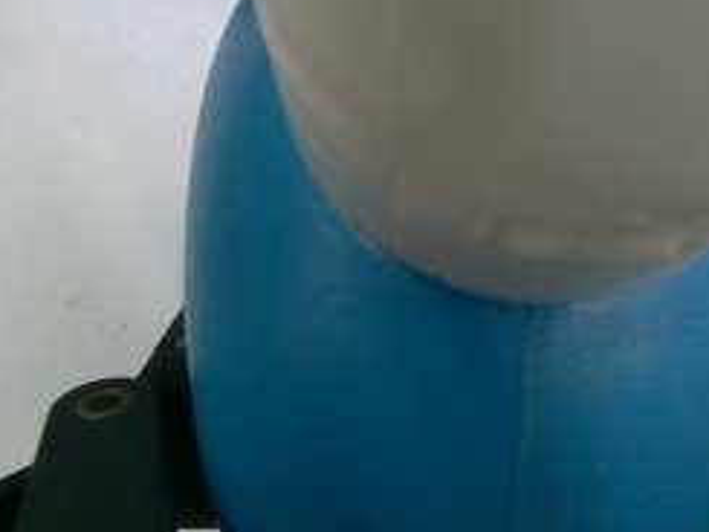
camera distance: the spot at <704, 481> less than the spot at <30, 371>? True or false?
true
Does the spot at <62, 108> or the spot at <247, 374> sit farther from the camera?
the spot at <62, 108>
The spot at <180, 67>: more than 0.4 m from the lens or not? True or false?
false
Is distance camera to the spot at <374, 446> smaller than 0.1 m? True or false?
true
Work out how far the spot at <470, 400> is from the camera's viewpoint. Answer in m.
0.058 m
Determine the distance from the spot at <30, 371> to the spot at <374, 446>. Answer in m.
0.185 m
